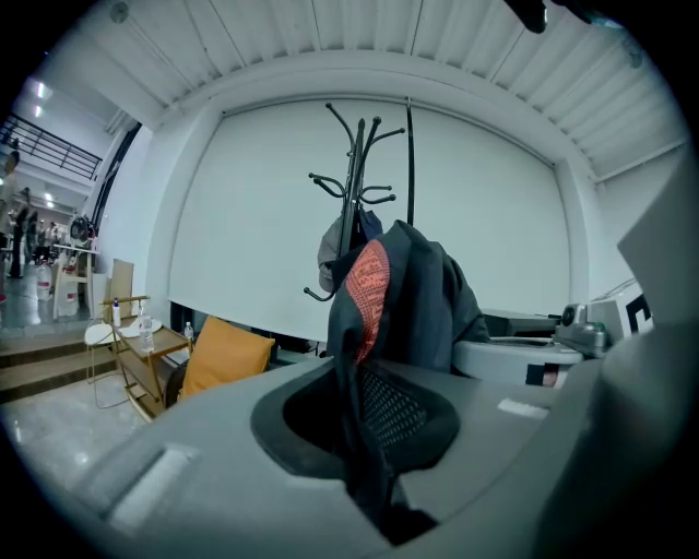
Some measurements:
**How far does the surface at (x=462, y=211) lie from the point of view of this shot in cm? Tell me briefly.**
The scene depth at the surface at (x=462, y=211) is 87.4 cm.

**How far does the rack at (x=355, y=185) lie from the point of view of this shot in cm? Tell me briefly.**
The scene depth at the rack at (x=355, y=185) is 48.4 cm.

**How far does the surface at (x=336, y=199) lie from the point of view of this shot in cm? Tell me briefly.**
The scene depth at the surface at (x=336, y=199) is 90.8 cm.

